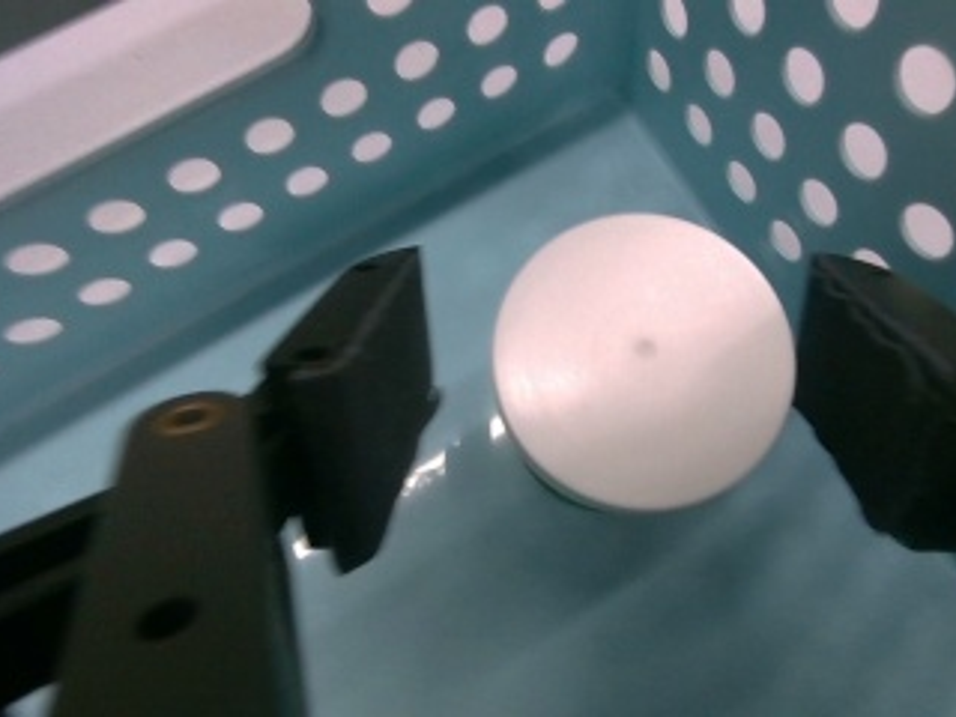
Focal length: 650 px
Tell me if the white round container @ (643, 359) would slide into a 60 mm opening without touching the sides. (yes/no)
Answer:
yes
